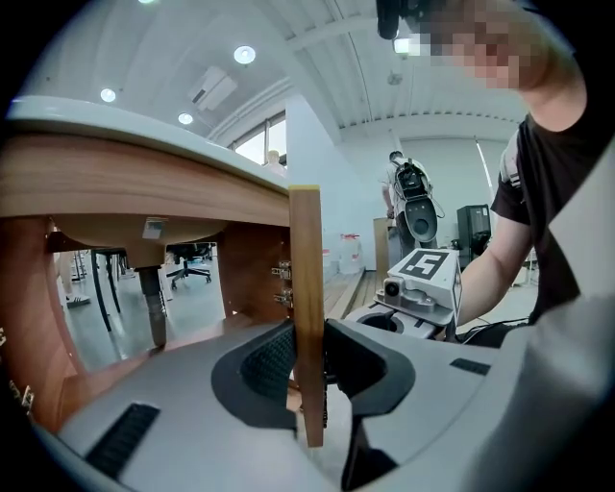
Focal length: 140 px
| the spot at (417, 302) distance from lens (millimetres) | 132 |
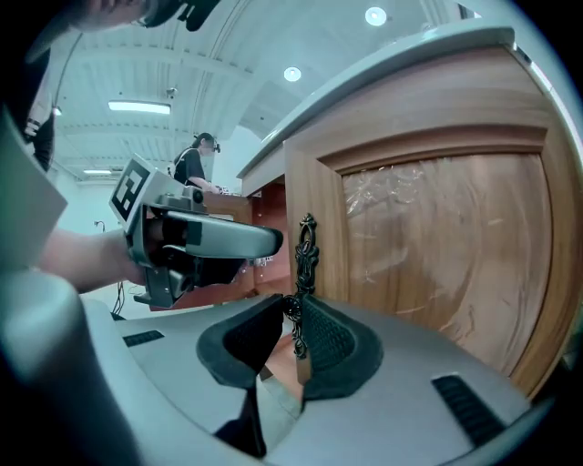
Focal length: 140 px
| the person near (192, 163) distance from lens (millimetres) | 874 |
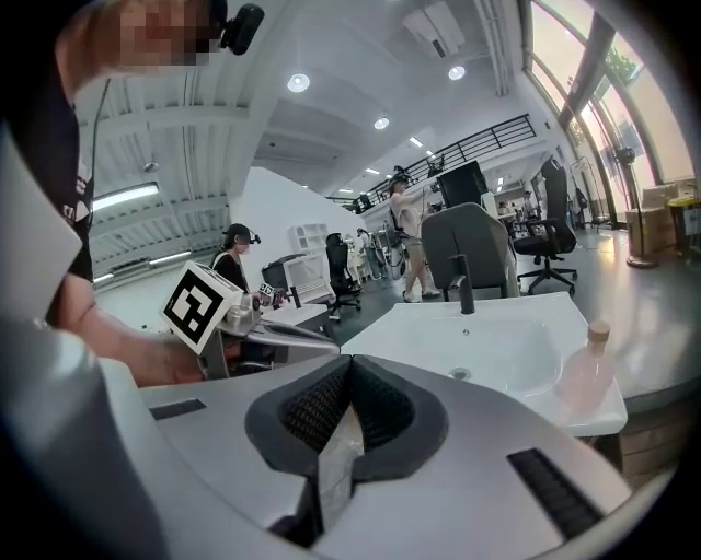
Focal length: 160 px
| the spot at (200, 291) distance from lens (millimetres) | 119 |
